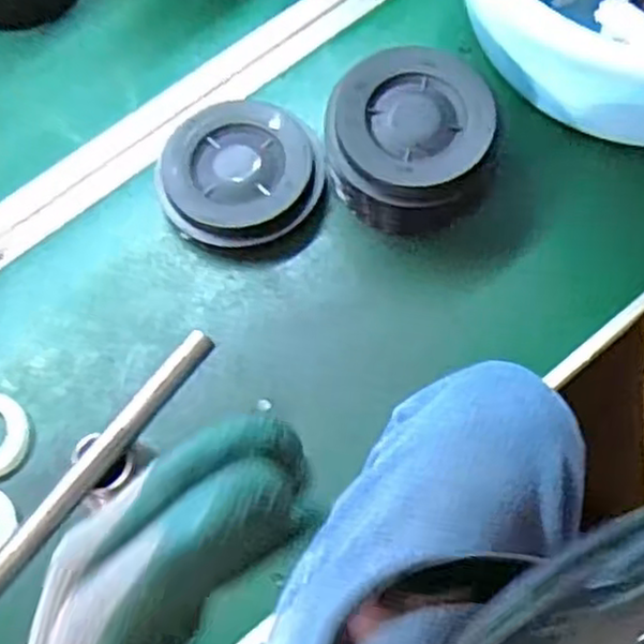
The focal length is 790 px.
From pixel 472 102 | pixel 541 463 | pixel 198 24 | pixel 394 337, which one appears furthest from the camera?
pixel 198 24

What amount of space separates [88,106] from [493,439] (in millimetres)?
522

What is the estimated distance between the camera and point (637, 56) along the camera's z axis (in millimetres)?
582

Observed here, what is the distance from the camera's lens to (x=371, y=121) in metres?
0.561

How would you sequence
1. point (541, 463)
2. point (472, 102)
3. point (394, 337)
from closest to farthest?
point (541, 463) < point (472, 102) < point (394, 337)

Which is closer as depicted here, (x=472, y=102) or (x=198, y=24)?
(x=472, y=102)

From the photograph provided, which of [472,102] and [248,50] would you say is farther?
[248,50]

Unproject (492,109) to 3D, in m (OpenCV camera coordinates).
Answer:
(0.118, -0.144, 0.553)

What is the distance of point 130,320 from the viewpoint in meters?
0.581

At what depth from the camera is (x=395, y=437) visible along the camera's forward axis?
420 millimetres

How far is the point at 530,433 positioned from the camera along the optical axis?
0.390 metres

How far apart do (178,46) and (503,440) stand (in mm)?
510

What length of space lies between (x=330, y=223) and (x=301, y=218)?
2.3 centimetres

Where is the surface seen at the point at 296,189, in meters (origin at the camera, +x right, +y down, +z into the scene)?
(-0.017, -0.095, 0.593)

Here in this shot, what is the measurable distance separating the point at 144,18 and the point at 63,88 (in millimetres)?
93

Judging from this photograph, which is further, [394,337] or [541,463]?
[394,337]

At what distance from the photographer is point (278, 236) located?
0.595m

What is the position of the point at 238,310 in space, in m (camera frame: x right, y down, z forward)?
(-0.059, -0.007, 0.584)

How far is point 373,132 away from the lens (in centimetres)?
55.9

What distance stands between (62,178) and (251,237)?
16.2 centimetres

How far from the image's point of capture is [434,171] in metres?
0.538

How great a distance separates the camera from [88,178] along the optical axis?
0.640 m

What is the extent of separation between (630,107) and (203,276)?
0.333 meters
